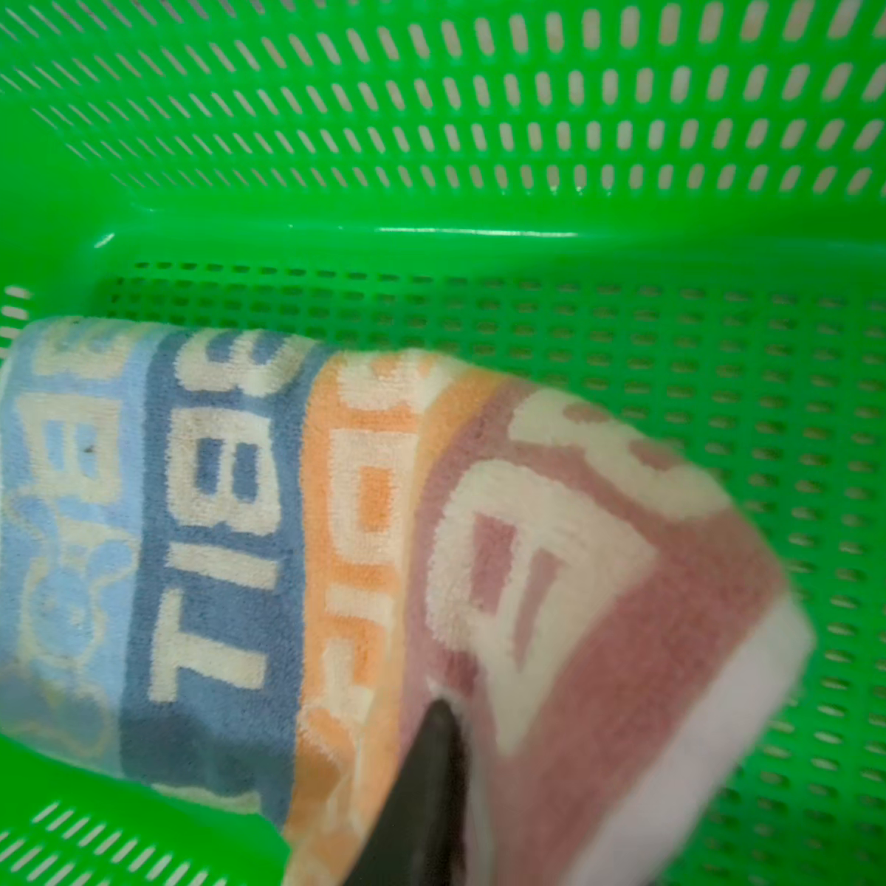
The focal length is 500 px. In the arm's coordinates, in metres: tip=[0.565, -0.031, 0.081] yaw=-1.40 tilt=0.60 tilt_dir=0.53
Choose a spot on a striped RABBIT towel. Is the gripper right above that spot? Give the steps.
Striped RABBIT towel: at (215, 537)
Where the gripper would land: (485, 726)
Offset right in the picture ≈ -0.096 m
Offset up in the picture ≈ 0.029 m
Picture right, in the arm's axes = (cos(yaw), sin(yaw)) = (cos(-1.40), sin(-1.40)) = (0.170, -0.985)
Picture up, in the arm's axes = (-sin(yaw), cos(yaw)) = (0.985, 0.170)
Move = offset right × picture right + offset up × picture up = -0.096 × (0.170, -0.985) + 0.029 × (0.985, 0.170) = (0.012, 0.099) m
Goal = tip + move = (0.565, -0.031) + (0.012, 0.099) = (0.577, 0.068) m
Length of the move = √(0.012² + 0.099²) = 0.100 m
Lined up (within 0.02 m)? 0.100 ≥ 0.02, so no
